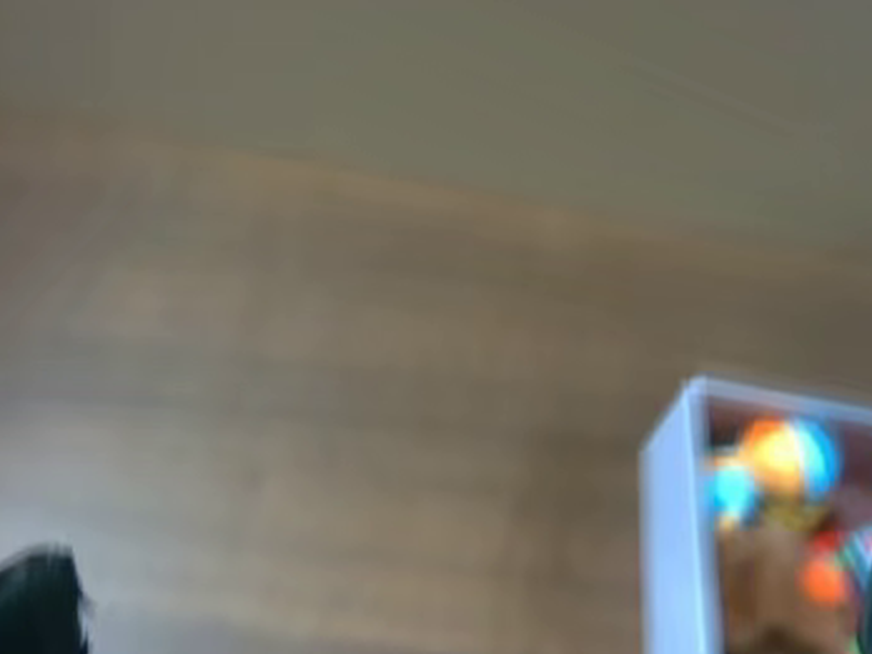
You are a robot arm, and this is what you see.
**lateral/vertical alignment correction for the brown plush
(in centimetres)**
Right by 15.2 cm, down by 24.7 cm

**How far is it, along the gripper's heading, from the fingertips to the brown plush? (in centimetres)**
Roughly 21.3 cm

